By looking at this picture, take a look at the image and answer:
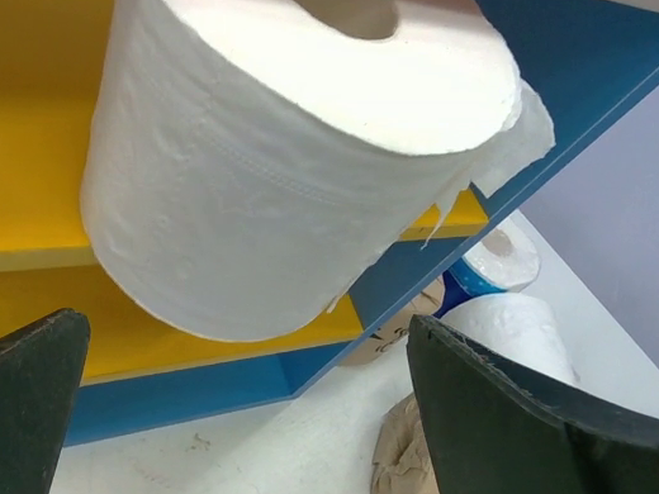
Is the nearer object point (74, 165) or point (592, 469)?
point (592, 469)

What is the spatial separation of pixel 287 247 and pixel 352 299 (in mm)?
255

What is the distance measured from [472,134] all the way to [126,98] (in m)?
0.085

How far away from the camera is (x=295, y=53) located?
4.70 inches

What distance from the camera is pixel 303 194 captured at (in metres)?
0.129

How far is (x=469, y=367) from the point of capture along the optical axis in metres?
0.106

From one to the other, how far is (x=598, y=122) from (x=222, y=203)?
183 mm

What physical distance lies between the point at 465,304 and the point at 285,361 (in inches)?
7.40

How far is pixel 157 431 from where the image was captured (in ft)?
1.384

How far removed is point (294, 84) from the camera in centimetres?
11.4

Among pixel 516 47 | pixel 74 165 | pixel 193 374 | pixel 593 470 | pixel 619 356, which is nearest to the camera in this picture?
pixel 593 470

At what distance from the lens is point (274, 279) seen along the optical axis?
159 mm

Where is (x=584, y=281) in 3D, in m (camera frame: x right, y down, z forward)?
(0.358, 0.050, 0.820)

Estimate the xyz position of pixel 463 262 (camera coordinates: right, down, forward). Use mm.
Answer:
(125, 15, 539)

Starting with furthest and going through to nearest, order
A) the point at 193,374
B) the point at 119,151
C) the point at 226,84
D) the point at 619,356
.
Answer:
1. the point at 619,356
2. the point at 193,374
3. the point at 119,151
4. the point at 226,84

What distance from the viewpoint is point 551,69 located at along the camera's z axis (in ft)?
0.844

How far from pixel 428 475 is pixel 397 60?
0.352 meters

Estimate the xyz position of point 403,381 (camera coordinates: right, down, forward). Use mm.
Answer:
(73, 136, 561)

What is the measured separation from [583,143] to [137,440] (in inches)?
14.27

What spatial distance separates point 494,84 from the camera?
0.495 ft

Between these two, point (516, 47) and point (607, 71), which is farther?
point (516, 47)

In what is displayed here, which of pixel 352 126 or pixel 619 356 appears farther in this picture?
pixel 619 356

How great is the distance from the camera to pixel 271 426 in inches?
18.48
